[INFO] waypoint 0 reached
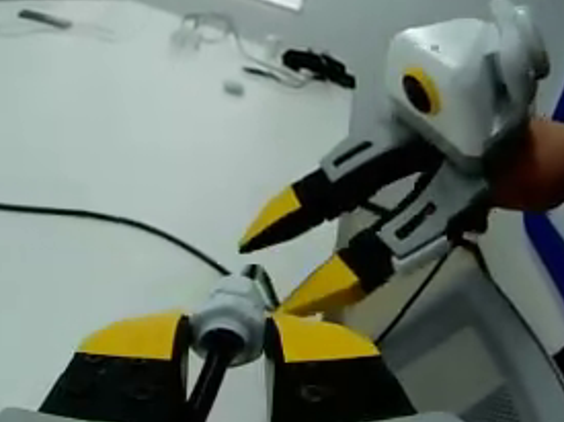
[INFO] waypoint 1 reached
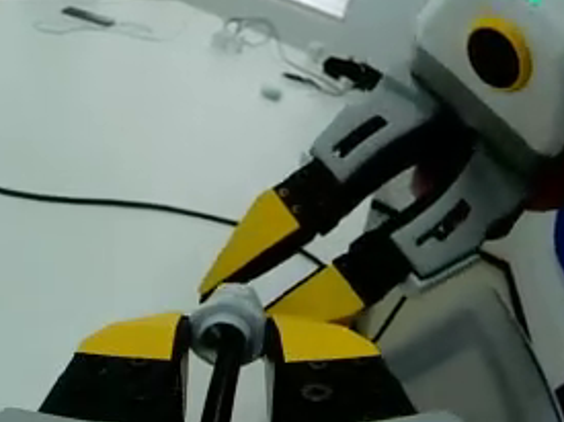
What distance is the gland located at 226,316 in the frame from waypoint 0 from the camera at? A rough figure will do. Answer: 0.12 metres
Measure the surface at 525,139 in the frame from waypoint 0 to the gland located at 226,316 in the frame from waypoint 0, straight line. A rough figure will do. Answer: 0.21 metres
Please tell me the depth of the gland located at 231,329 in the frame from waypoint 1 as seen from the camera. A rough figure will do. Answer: 0.12 metres
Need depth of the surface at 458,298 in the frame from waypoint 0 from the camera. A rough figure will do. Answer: 0.32 metres
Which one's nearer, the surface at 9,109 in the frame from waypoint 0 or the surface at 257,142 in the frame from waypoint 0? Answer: the surface at 9,109 in the frame from waypoint 0
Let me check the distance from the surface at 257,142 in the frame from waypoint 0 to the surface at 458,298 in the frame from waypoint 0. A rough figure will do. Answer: 0.59 metres
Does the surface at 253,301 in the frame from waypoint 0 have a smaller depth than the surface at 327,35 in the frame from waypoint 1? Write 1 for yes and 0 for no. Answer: 1
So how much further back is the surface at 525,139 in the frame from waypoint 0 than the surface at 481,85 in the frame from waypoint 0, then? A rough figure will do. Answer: 0.05 metres
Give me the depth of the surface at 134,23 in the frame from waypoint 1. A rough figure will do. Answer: 1.28 metres
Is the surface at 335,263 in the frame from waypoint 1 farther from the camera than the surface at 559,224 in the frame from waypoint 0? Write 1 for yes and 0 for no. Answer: 0
